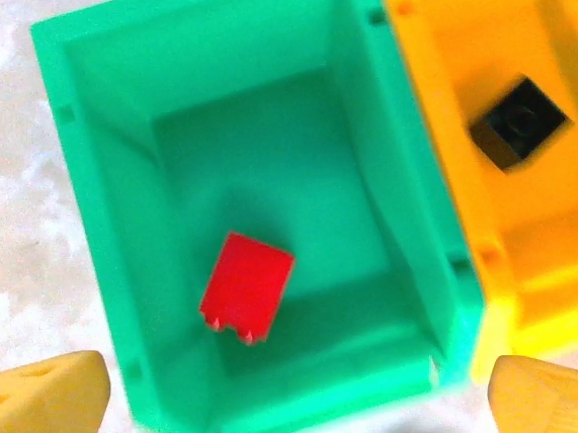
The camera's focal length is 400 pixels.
1. Calculate the distance from the red brick at pixel (246, 287) to the orange bin at pixel (453, 135). I need it in centimetres.
10.4 centimetres.
2. Before I pick it up, is the red brick at pixel (246, 287) wider than 5.6 centimetres? Answer yes or no.
No.
3. Pick the farther one: the red brick at pixel (246, 287) or the orange bin at pixel (453, 135).
The red brick.
4. I want to know how far the black brick at pixel (519, 122) is from the camera. I need it in centimetres.
18.5 centimetres.
